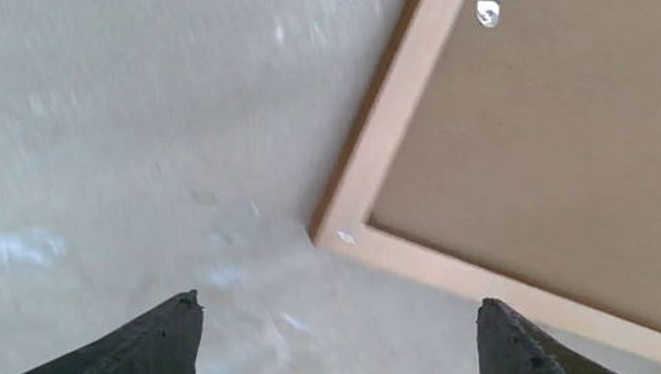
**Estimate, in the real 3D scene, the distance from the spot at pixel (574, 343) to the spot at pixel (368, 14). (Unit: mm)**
193 mm

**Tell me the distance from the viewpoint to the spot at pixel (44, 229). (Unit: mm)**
229 mm

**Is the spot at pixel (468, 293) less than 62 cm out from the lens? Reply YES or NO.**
YES

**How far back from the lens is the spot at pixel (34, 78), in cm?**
22 cm

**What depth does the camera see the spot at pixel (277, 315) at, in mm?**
257 mm

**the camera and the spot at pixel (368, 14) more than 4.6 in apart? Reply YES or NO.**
YES

